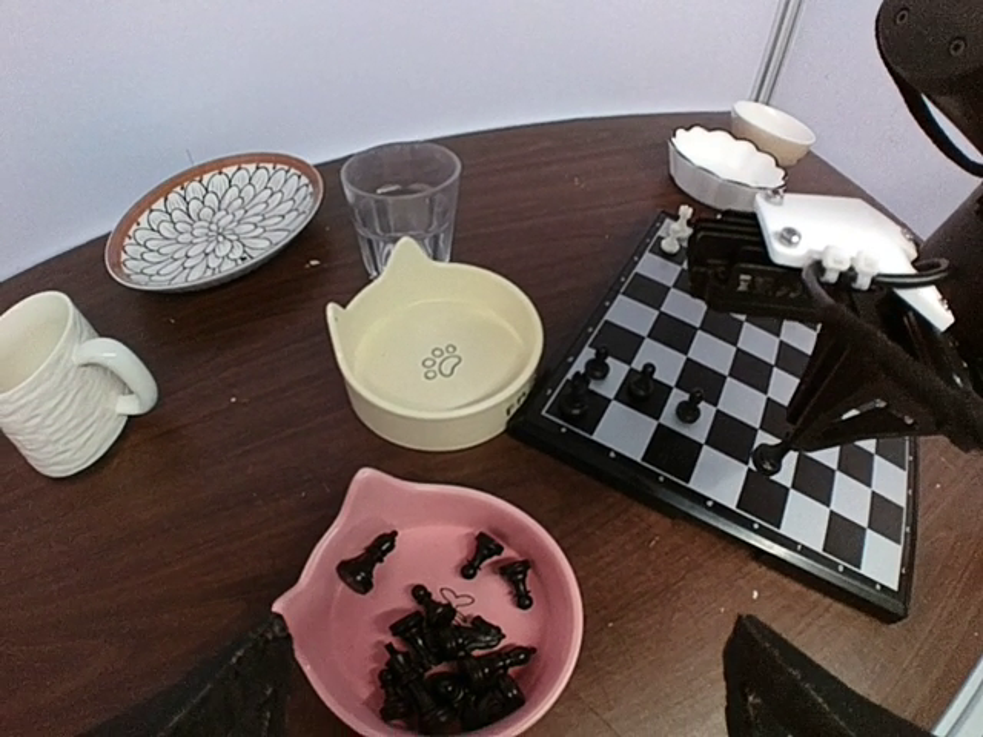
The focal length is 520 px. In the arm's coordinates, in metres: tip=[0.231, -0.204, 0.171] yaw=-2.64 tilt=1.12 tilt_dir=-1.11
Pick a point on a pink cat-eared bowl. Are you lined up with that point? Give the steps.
Pink cat-eared bowl: at (340, 628)
Spot straight below the gripper: (484, 703)
Gap right in the picture ≈ -0.071 m
Gap up in the picture ≈ 0.032 m
Picture right, in the arm's axes = (cos(yaw), sin(yaw)) = (cos(-2.64), sin(-2.64)) = (-0.877, -0.481)
Picture up, in the arm's axes = (-sin(yaw), cos(yaw)) = (0.481, -0.877)
Move = gap right × picture right + gap up × picture up = -0.071 × (-0.877, -0.481) + 0.032 × (0.481, -0.877) = (0.078, 0.006) m
Goal = tip + move = (0.231, -0.204) + (0.078, 0.006) = (0.309, -0.198) m
Length of the move = √(0.078² + 0.006²) = 0.078 m
Lined up (within 0.02 m)? 0.078 ≥ 0.02, so no
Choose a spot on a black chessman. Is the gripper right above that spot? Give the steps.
Black chessman: at (357, 571)
Spot straight below the gripper: (484, 703)
Gap right in the picture ≈ -0.063 m
Gap up in the picture ≈ 0.058 m
Picture right, in the arm's axes = (cos(yaw), sin(yaw)) = (cos(-2.64), sin(-2.64)) = (-0.877, -0.481)
Picture up, in the arm's axes = (-sin(yaw), cos(yaw)) = (0.481, -0.877)
Move = gap right × picture right + gap up × picture up = -0.063 × (-0.877, -0.481) + 0.058 × (0.481, -0.877) = (0.083, -0.021) m
Goal = tip + move = (0.231, -0.204) + (0.083, -0.021) = (0.314, -0.225) m
Length of the move = √(0.083² + (-0.021)²) = 0.086 m
Lined up (within 0.02 m)? 0.086 ≥ 0.02, so no
